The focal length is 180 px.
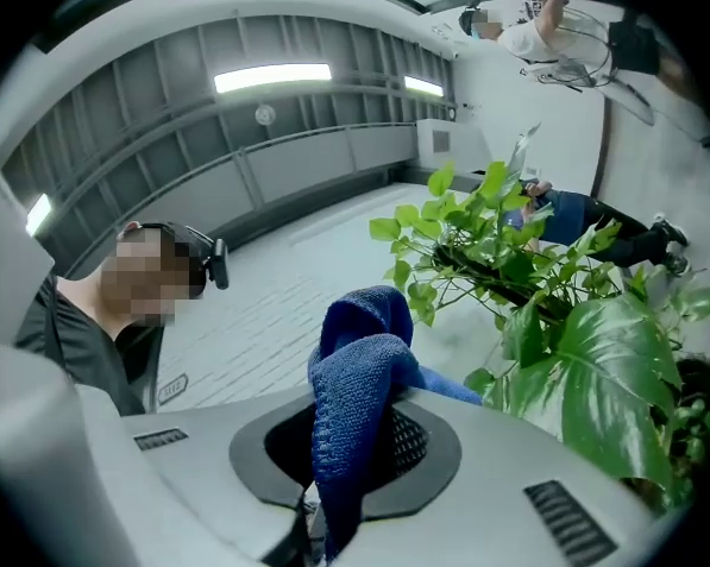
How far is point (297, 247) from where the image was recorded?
1.10 metres

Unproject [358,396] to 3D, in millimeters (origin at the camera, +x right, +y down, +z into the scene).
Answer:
(2, 50, 72)

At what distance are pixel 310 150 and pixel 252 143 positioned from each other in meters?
0.46

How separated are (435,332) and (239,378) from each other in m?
0.71

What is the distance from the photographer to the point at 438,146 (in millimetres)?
1637

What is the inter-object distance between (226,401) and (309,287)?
0.57 metres

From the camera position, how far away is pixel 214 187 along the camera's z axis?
0.97m

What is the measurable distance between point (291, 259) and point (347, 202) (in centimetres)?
93.2

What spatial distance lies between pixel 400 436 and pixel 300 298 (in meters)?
0.76

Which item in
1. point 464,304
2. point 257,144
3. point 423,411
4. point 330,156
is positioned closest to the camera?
point 423,411

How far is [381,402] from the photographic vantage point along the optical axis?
0.07 metres

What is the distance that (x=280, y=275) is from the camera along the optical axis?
91.0 centimetres

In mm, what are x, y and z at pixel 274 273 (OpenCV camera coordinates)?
(-439, -53, 922)

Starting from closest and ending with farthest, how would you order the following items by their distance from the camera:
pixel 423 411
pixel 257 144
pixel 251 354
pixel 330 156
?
pixel 423 411 → pixel 251 354 → pixel 257 144 → pixel 330 156

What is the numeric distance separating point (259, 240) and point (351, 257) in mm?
760

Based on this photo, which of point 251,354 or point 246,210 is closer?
point 251,354

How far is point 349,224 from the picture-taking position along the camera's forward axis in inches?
50.48

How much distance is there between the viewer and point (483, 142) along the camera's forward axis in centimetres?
125.8

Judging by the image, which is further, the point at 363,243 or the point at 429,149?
the point at 429,149

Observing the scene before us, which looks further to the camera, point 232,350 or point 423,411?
point 232,350

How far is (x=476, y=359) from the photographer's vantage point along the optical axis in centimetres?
51.9

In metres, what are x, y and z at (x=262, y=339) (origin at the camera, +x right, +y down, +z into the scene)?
(-0.358, 0.217, 0.630)

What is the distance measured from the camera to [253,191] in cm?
117.5
